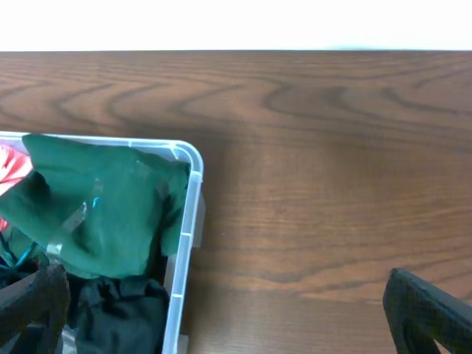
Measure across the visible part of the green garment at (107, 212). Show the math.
Physical size ≈ 17.4 cm
Edges: (1, 196), (180, 223)
Size in pixels = √((180 − 1)² + (223 − 196)²) = 181 px
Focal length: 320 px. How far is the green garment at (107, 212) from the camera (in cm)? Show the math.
Depth = focal length × physical size ÷ size in pixels = 320 × 17.4 ÷ 181 = 30.8 cm
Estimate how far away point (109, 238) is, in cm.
27.9
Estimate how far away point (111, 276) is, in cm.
28.0
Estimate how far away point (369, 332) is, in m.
0.355
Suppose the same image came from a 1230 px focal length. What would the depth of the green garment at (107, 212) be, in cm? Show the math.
Depth = focal length × physical size ÷ size in pixels = 1230 × 17.4 ÷ 181 = 118.2 cm
